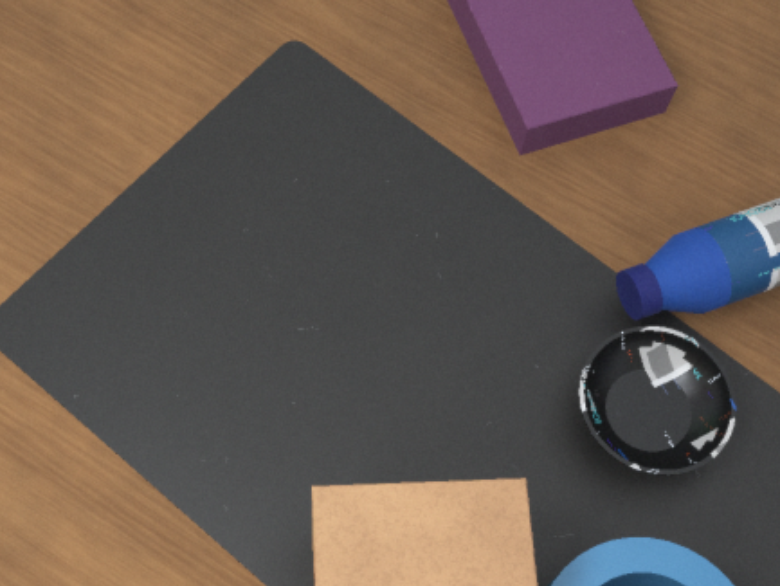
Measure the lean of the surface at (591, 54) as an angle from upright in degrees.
90°
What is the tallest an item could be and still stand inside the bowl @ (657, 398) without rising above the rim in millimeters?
19mm
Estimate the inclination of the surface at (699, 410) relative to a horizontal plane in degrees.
36°
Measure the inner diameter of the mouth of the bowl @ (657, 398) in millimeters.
82mm
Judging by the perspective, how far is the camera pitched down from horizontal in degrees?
65°
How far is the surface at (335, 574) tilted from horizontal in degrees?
0°
